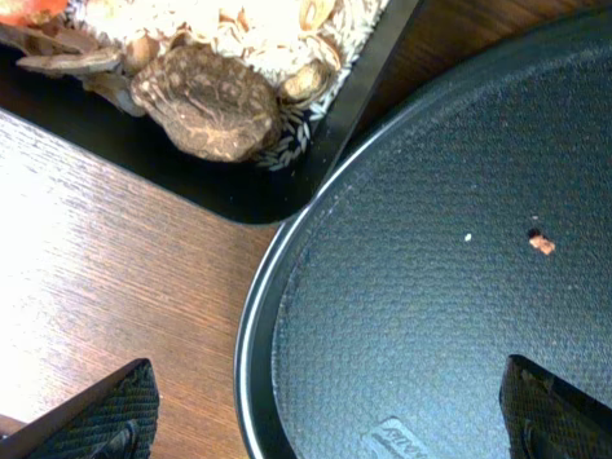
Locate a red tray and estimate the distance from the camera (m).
Red tray not found.
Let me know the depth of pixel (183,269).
~0.212 m.
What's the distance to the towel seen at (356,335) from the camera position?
Not in view.
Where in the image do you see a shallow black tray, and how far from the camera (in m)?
(344,114), 0.159 m
